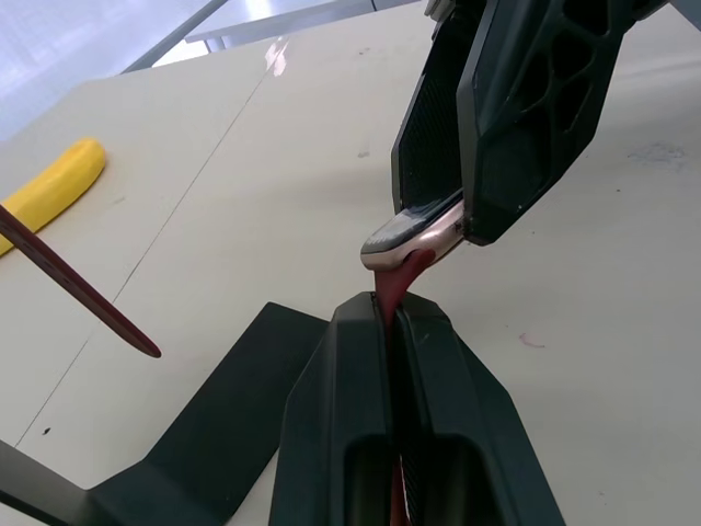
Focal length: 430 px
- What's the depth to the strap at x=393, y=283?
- Around 85 mm.
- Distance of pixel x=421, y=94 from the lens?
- Pixel x=421, y=94 sits about 126 mm away.
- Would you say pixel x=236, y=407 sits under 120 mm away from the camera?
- No
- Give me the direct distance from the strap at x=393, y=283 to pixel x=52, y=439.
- Roughly 247 mm in a straight line.
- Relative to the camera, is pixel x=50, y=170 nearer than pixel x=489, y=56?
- No
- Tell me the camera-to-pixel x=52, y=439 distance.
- That's 235 mm.
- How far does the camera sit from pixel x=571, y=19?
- The depth is 74 mm.
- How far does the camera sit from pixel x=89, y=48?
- The depth is 816 mm.
